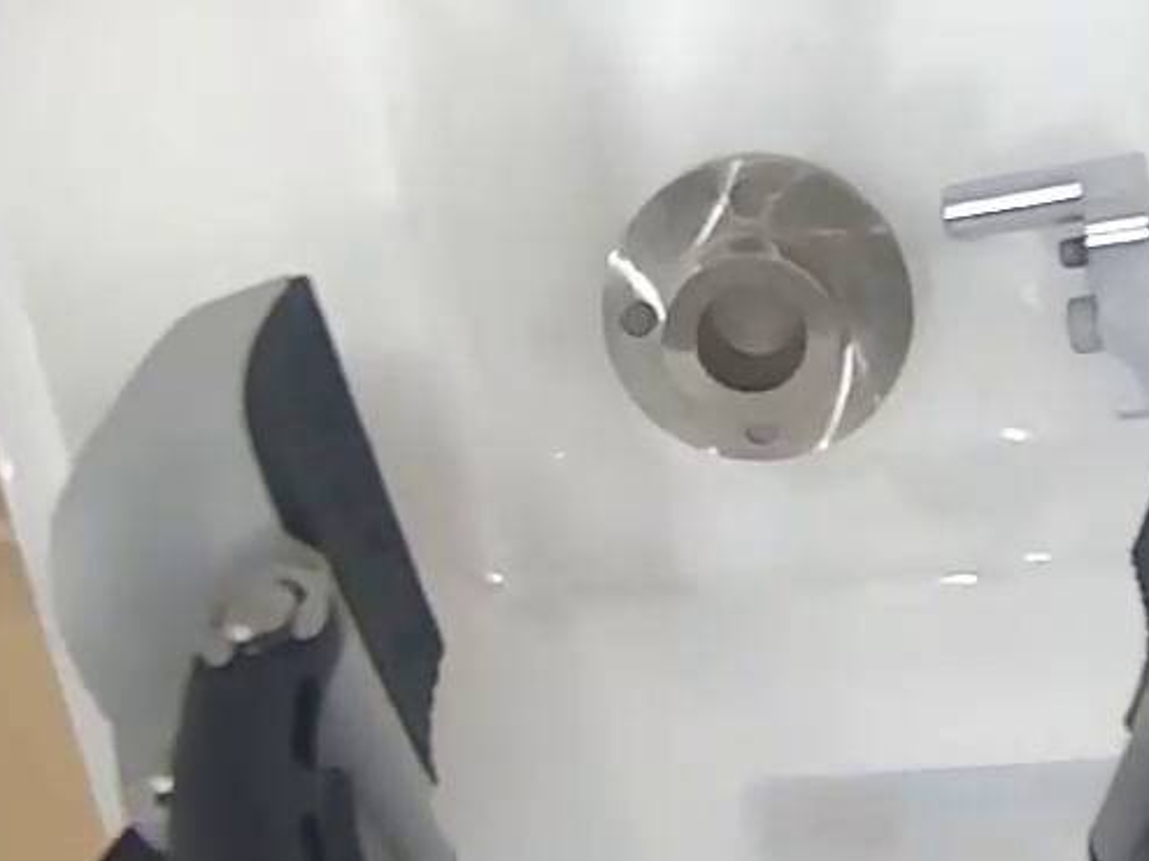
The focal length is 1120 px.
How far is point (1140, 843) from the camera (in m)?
0.09
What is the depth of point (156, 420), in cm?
10.1
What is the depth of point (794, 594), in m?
0.22
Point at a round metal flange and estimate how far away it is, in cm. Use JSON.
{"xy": [752, 289], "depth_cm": 18.9}
